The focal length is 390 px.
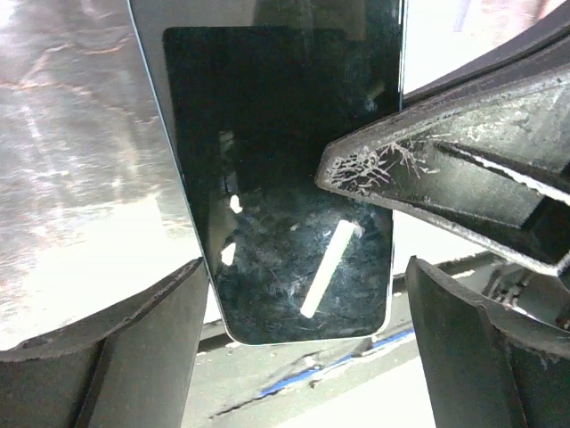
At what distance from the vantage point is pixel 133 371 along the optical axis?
3.35 inches

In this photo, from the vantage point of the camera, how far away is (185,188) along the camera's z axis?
0.421ft

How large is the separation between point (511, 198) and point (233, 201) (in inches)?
3.51

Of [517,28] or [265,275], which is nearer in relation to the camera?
[265,275]

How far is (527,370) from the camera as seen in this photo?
6.2 centimetres

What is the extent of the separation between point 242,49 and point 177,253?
4.40 inches

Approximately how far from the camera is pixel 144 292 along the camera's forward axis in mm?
106

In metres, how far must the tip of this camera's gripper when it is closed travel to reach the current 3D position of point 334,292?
0.016

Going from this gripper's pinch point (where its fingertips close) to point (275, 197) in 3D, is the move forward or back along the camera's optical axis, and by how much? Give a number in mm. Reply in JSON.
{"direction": "back", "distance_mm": 19}

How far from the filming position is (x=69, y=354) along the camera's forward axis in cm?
6.4

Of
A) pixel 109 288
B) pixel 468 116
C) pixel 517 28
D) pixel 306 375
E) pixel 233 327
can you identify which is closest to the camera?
pixel 468 116

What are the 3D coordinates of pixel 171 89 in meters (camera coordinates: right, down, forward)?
(-0.032, -0.036, 0.113)

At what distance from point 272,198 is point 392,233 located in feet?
0.150

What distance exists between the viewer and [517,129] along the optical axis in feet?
0.338

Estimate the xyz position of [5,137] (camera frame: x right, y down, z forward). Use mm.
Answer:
(-90, -25, 130)

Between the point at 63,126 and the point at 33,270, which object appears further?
the point at 33,270

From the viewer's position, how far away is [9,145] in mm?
132

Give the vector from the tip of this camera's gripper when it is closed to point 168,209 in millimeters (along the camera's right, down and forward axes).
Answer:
(-61, -21, 26)

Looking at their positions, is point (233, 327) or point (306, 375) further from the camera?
point (306, 375)

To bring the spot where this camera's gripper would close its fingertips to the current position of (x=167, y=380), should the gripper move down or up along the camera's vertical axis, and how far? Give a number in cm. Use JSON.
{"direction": "down", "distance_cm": 2.6}

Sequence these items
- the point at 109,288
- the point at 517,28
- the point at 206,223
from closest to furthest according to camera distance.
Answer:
the point at 206,223 → the point at 109,288 → the point at 517,28

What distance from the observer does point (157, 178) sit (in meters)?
0.164

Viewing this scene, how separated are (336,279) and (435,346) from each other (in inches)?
1.84

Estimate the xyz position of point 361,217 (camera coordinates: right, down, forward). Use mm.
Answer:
(27, 1, 134)

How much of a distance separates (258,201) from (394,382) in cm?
37.8

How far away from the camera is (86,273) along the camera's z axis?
16.9cm
